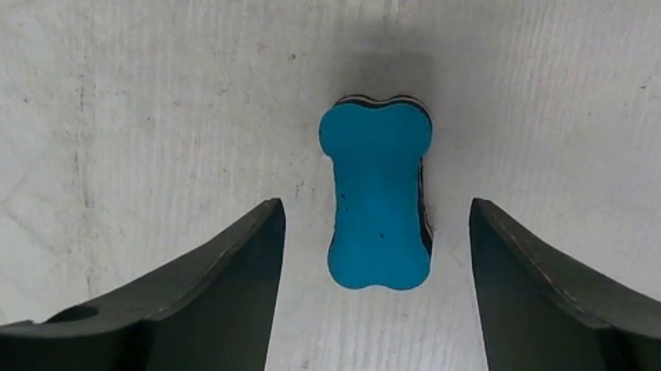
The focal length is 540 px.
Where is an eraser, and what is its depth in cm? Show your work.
Location: (378, 195)
Edges: (375, 101), (375, 284)
Size in the image = 284 - 101 = 183 px
Actual size: about 7.0 cm
Distance = focal length * actual size / size in the image = 540 * 7.0 / 183 = 20.7 cm
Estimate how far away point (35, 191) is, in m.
0.234
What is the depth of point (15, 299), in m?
0.251
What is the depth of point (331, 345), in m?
0.241
